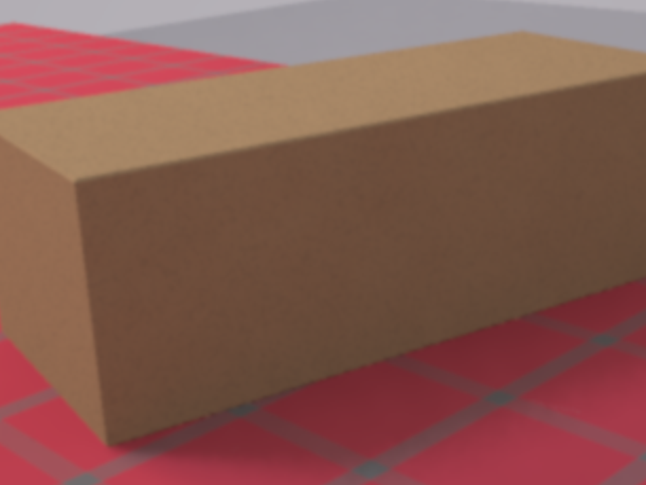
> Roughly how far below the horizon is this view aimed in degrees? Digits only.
19
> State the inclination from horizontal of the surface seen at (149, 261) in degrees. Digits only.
90
